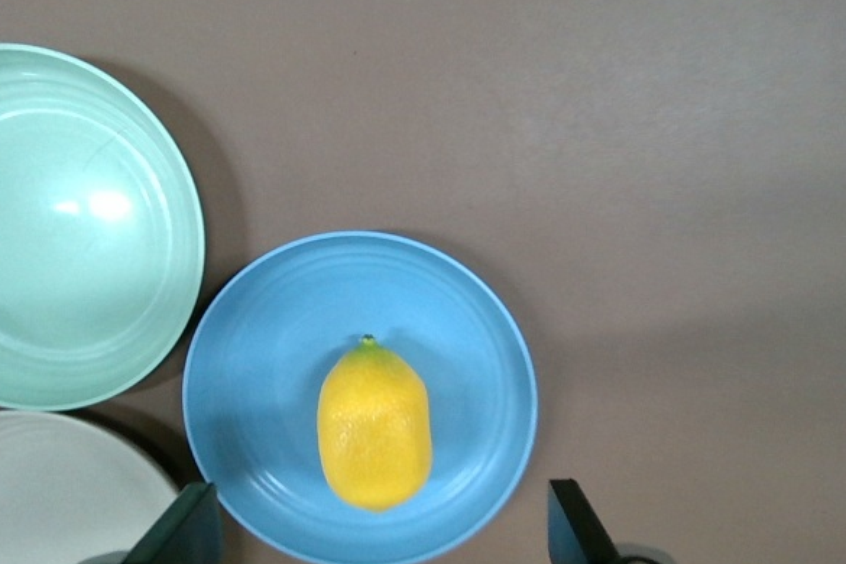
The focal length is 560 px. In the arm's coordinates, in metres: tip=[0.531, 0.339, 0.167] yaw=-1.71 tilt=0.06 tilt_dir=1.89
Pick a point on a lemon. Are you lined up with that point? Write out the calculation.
Lemon: at (375, 418)
Spot straight below the gripper: (412, 359)
Error right in the image: about -0.016 m
Error up in the image: about -0.019 m
Image right, in the arm's axes = (cos(yaw), sin(yaw)) = (cos(-1.71), sin(-1.71)) = (-0.139, -0.990)
Image up, in the arm's axes = (-sin(yaw), cos(yaw)) = (0.990, -0.139)
Move = error right * image right + error up * image up = -0.016 * (-0.139, -0.990) + (-0.019) * (0.990, -0.139) = (-0.017, 0.018) m
Goal = tip + move = (0.531, 0.339) + (-0.017, 0.018) = (0.514, 0.357) m
Distance to move = sqrt((-0.017)^2 + 0.018^2) = 0.025 m
Lined up (within 0.02 m)? 0.025 >= 0.02, so no
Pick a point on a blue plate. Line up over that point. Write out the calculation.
Blue plate: at (271, 336)
Spot straight below the gripper: (412, 359)
Error right in the image: about -0.082 m
Error up in the image: about 0.009 m
Image right, in the arm's axes = (cos(yaw), sin(yaw)) = (cos(-1.71), sin(-1.71)) = (-0.139, -0.990)
Image up, in the arm's axes = (-sin(yaw), cos(yaw)) = (0.990, -0.139)
Move = error right * image right + error up * image up = -0.082 * (-0.139, -0.990) + 0.009 * (0.990, -0.139) = (0.020, 0.080) m
Goal = tip + move = (0.531, 0.339) + (0.020, 0.080) = (0.551, 0.419) m
Distance to move = sqrt(0.020^2 + 0.080^2) = 0.082 m
Lined up to begin with (within 0.02 m)? 0.082 >= 0.02, so no
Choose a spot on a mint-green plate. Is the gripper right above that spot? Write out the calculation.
Mint-green plate: at (78, 217)
Spot straight below the gripper: (412, 359)
Error right in the image: about -0.192 m
Error up in the image: about 0.078 m
Image right, in the arm's axes = (cos(yaw), sin(yaw)) = (cos(-1.71), sin(-1.71)) = (-0.139, -0.990)
Image up, in the arm's axes = (-sin(yaw), cos(yaw)) = (0.990, -0.139)
Move = error right * image right + error up * image up = -0.192 * (-0.139, -0.990) + 0.078 * (0.990, -0.139) = (0.104, 0.179) m
Goal = tip + move = (0.531, 0.339) + (0.104, 0.179) = (0.635, 0.518) m
Distance to move = sqrt(0.104^2 + 0.179^2) = 0.207 m
Lined up (within 0.02 m)? 0.207 >= 0.02, so no
